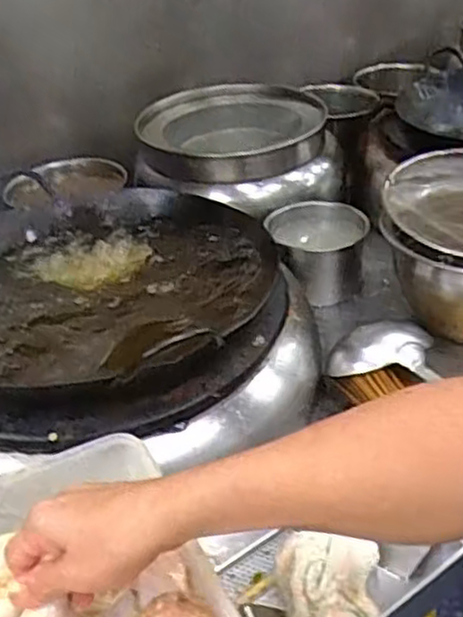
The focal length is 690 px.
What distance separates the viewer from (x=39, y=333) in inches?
30.99

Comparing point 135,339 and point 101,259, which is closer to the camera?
point 135,339

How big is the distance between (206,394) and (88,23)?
0.842 m

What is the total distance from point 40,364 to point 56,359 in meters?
0.017

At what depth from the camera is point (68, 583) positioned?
1.416 feet

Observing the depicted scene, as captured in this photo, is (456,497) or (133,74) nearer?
(456,497)

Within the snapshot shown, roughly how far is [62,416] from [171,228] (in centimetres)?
35.4

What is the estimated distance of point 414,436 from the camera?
36.1 cm

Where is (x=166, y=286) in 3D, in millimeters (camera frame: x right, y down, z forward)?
(-77, -26, 845)

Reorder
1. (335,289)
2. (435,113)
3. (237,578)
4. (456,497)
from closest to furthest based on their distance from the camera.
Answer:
1. (456,497)
2. (237,578)
3. (335,289)
4. (435,113)

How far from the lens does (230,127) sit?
1224mm

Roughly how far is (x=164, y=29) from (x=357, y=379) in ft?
2.693

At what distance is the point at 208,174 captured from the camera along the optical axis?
3.602 feet

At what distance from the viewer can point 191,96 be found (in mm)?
1272

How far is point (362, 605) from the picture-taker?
0.546m

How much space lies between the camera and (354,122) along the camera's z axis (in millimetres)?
1294

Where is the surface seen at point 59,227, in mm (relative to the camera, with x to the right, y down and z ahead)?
(-237, -111, 987)

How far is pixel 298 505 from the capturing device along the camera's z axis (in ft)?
1.282

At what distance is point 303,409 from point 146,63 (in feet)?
2.717

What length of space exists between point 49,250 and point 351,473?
674 millimetres

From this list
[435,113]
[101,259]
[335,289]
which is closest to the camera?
[101,259]

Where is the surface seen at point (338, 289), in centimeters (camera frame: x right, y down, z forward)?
(15.6, -2.8, 100.8)

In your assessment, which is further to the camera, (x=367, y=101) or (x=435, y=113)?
(x=367, y=101)
